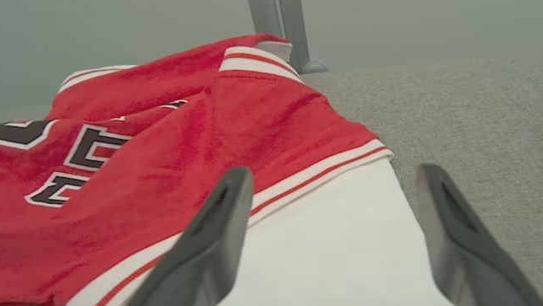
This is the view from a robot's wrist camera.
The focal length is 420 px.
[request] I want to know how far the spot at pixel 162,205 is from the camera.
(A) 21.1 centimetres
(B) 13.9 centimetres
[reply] A
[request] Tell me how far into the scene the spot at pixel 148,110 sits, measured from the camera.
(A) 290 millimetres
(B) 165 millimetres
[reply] A
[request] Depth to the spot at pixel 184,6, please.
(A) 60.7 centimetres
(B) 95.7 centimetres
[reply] A
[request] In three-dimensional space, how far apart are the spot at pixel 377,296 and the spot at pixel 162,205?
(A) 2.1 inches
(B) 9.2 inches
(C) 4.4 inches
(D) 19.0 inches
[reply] C
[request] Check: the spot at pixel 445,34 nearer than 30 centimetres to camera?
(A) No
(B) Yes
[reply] A
